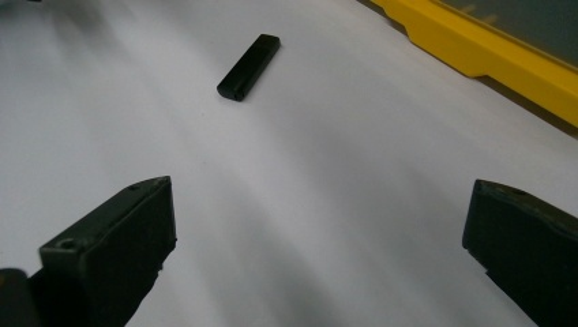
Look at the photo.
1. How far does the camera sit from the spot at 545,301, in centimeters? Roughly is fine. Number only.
7
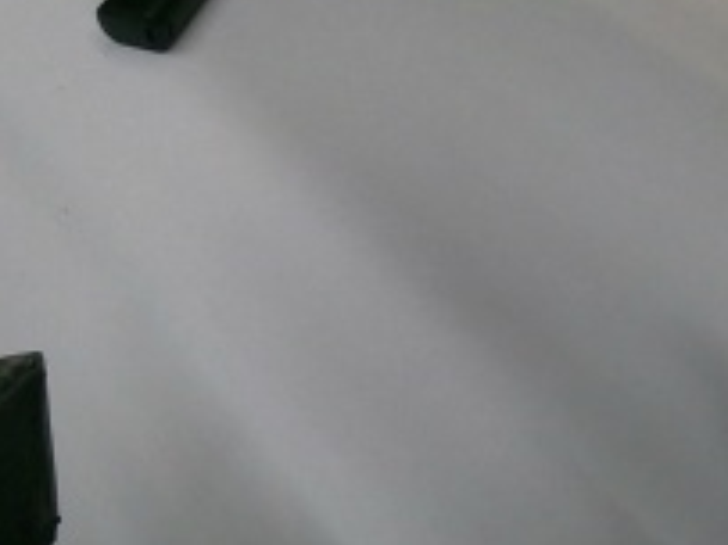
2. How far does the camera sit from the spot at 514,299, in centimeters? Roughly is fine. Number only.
14
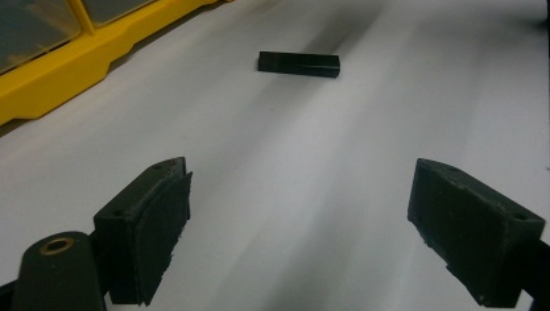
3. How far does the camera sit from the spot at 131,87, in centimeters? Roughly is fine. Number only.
20
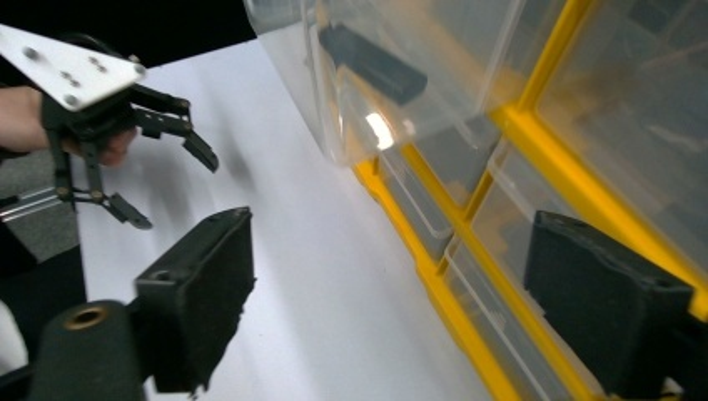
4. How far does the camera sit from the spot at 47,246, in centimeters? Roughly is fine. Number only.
109
